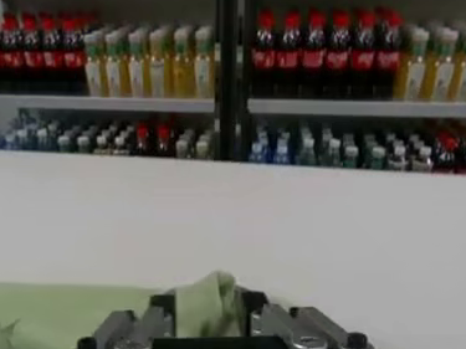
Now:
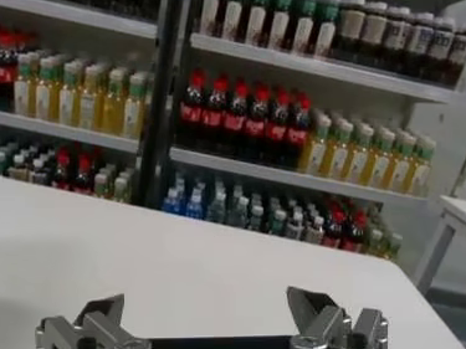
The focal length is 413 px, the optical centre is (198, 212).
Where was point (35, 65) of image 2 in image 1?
[101, 43]
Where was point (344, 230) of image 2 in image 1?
[458, 158]
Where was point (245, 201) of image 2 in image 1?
[336, 144]
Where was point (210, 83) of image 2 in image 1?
[281, 21]
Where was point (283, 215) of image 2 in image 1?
[382, 152]
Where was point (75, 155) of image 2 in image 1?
[153, 127]
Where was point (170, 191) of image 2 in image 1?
[254, 147]
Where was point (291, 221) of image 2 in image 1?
[392, 157]
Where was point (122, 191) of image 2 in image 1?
[204, 155]
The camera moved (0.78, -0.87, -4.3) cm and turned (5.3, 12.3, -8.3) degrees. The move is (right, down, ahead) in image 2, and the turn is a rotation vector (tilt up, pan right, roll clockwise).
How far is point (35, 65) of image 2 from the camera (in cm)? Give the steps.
Same point in image 1: (101, 43)
Lens distortion: small
Corrected for the turn = (101, 43) rotated by (-5.3, -12.3, 8.3) degrees = (31, 57)
Disparity in y = 57 - 65 = -8 px, too small to triangulate
Estimated depth ~ 133.8 cm
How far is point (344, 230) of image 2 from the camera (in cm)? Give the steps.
Same point in image 1: (458, 158)
Lens distortion: small
Corrected for the turn = (458, 158) rotated by (-5.3, -12.3, 8.3) degrees = (349, 228)
Disparity in x = 349 - 344 = 5 px, too small to triangulate
Estimated depth ~ 145.3 cm
